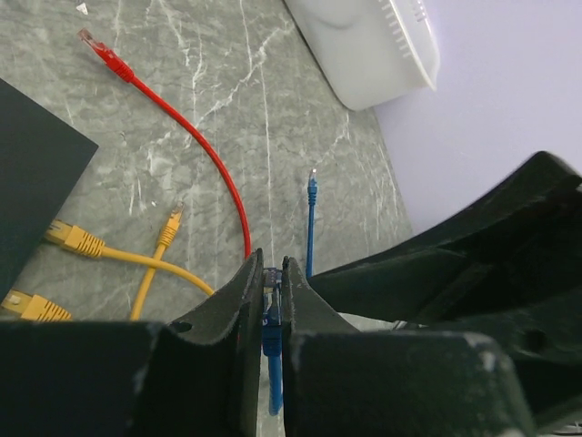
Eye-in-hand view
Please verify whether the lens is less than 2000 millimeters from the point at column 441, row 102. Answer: yes
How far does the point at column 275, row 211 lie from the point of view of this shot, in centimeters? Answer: 40.1 centimeters, roughly.
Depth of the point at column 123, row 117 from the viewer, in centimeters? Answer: 27.6 centimeters.
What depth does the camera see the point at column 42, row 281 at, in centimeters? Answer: 20.7 centimeters, roughly.
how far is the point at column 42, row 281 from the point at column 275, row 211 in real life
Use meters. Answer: About 0.238 meters.
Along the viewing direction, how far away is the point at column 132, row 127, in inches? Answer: Estimated at 11.0 inches.
